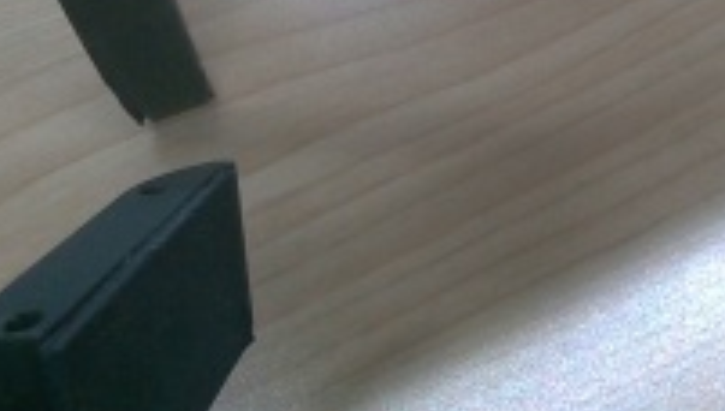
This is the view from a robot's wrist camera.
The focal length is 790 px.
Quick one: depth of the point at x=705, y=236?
12 cm
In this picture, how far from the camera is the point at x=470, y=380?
12 cm
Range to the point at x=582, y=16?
16 cm
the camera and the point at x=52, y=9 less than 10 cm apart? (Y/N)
N
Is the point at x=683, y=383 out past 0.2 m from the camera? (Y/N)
N
